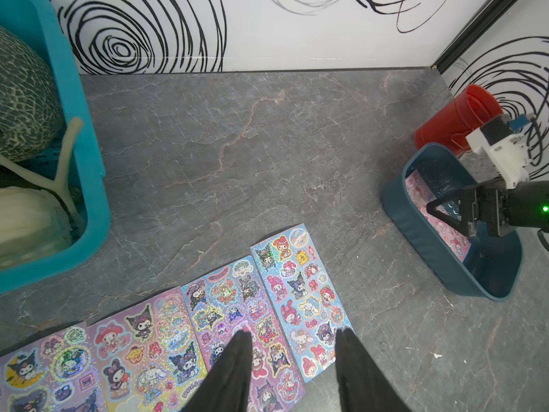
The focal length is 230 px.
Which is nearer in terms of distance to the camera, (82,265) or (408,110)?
(82,265)

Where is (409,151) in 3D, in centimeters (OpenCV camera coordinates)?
(28.5, -10.7, 46.2)

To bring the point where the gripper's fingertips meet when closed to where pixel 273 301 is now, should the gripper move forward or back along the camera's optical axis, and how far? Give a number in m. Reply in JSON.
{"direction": "forward", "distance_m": 0.203}

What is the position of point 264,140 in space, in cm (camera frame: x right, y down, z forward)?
(-1.5, -9.9, 37.6)

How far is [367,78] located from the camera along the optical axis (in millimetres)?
502

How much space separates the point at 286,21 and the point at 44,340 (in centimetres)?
49.6

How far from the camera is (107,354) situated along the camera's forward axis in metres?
0.24

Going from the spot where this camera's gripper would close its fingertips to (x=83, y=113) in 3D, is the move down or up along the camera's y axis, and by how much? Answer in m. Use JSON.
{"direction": "up", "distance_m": 0.125}

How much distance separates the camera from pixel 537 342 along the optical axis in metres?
0.39

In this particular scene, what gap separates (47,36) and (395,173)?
492mm

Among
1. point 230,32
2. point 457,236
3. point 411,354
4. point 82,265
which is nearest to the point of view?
point 82,265

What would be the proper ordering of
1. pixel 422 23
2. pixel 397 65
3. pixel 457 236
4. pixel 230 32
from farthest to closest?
pixel 397 65
pixel 422 23
pixel 457 236
pixel 230 32

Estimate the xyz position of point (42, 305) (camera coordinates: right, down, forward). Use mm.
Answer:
(-226, 91, 243)

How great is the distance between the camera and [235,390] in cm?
7.2

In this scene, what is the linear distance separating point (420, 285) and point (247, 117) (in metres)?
0.39

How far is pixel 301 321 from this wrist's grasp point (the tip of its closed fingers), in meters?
0.22

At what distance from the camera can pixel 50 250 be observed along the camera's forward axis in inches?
8.46

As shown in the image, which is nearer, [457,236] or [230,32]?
[230,32]

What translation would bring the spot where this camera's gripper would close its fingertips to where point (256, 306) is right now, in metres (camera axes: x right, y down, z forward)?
(-0.029, 0.066, 0.195)

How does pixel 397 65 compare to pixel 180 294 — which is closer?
pixel 180 294

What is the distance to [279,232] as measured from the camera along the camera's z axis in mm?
332

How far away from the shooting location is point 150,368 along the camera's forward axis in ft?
0.80

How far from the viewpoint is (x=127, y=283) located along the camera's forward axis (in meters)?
0.27

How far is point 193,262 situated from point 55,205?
5.38 inches

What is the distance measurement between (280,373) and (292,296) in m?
0.08

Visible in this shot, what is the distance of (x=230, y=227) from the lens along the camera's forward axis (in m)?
0.32

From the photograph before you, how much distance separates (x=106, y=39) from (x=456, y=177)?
0.60 meters
